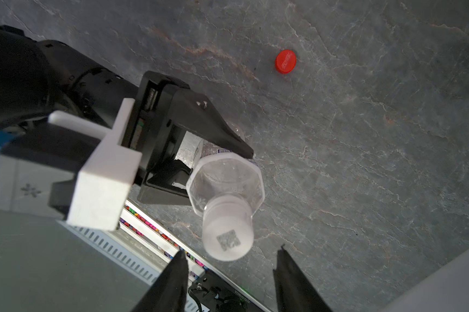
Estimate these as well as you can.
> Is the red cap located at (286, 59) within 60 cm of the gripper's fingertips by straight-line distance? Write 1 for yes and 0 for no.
1
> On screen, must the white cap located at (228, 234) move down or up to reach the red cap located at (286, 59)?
up
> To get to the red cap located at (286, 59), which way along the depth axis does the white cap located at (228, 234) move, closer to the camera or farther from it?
farther
